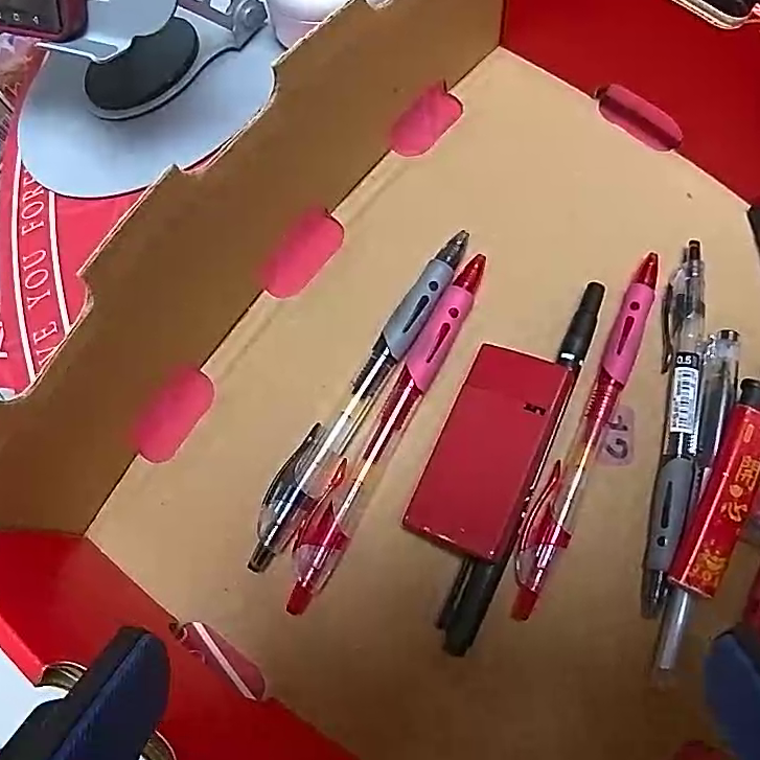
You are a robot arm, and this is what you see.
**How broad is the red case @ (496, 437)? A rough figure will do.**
3 cm

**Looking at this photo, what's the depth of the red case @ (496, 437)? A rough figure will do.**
21 cm

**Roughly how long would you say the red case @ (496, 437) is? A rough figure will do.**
7 cm

